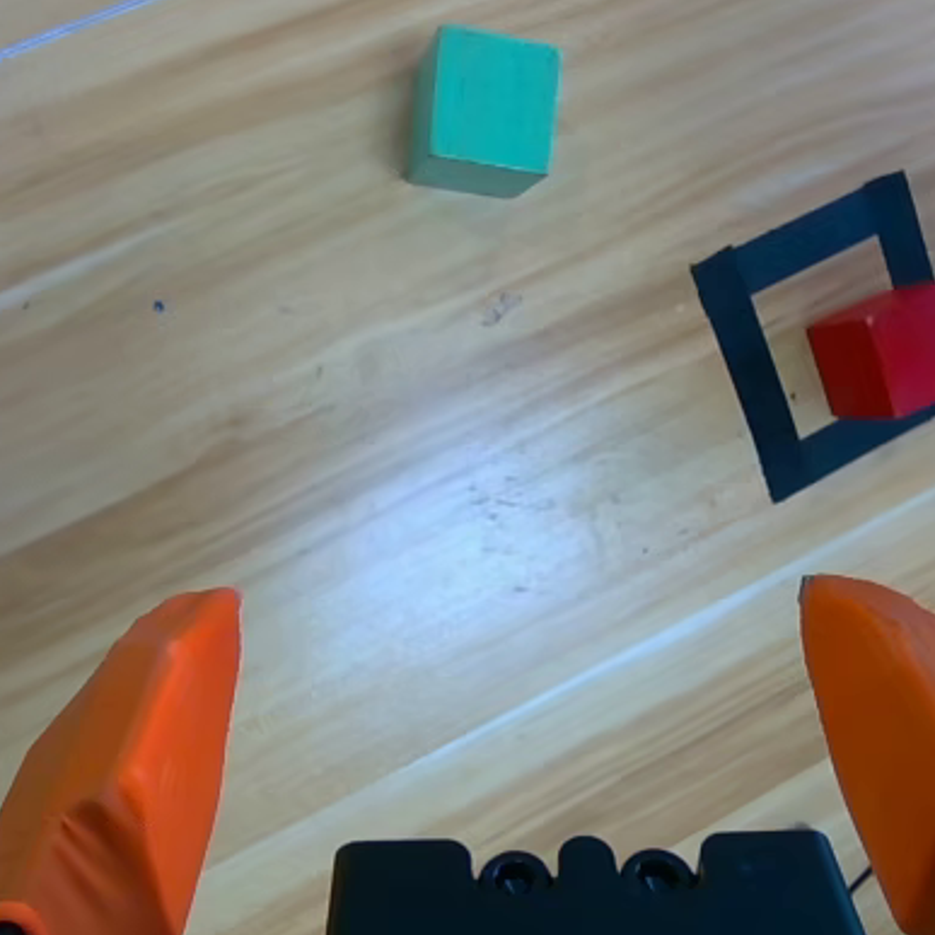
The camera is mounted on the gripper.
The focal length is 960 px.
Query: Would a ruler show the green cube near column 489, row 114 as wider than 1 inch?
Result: yes
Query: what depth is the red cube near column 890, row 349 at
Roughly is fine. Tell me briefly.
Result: Estimated at 14 inches.
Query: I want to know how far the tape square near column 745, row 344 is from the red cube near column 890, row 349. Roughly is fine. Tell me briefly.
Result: roughly 2 inches
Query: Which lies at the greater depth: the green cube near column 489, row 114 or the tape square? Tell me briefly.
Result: Farther: the tape square
